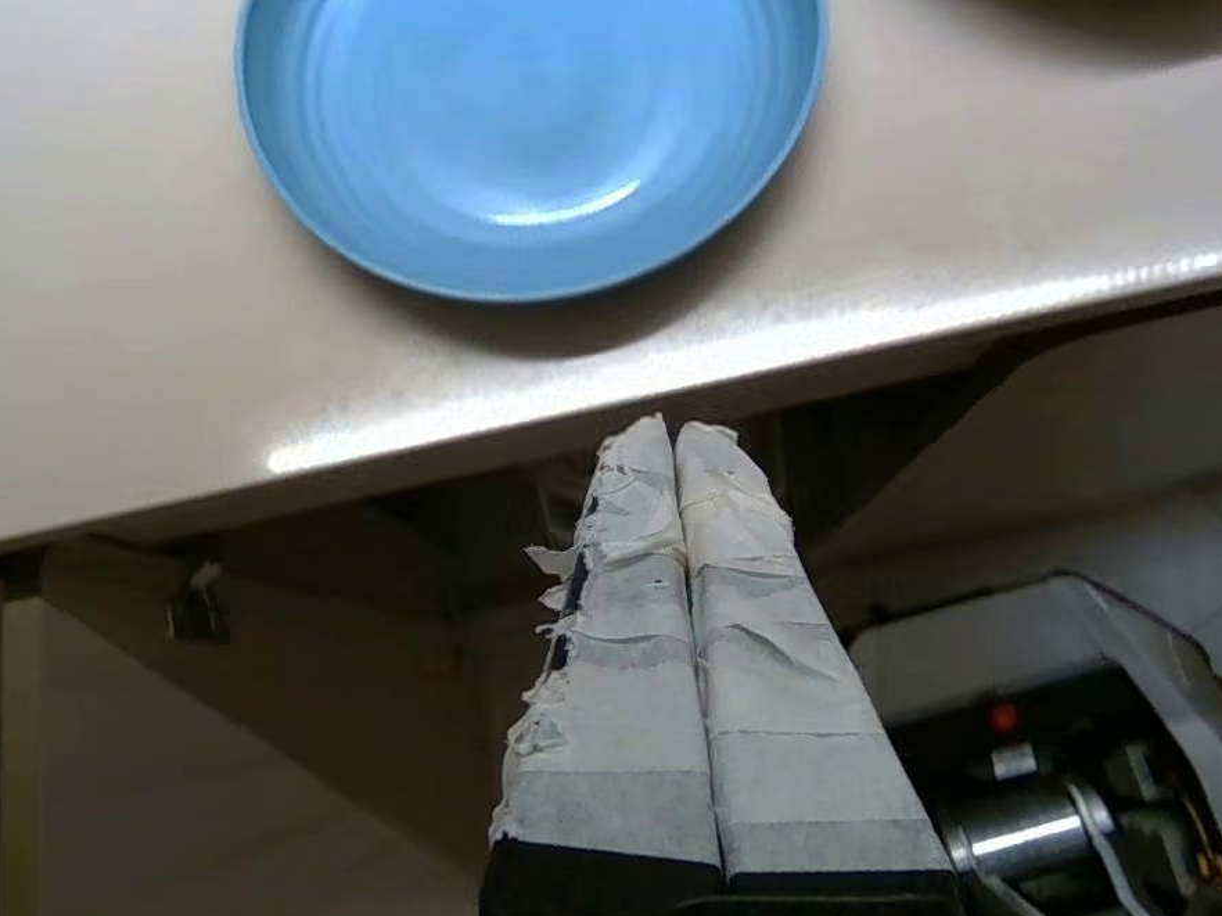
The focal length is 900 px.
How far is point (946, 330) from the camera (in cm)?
28.0
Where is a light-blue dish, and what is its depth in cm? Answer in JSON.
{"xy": [513, 147], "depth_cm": 30.5}
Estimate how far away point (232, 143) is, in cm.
31.8
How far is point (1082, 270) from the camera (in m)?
0.278
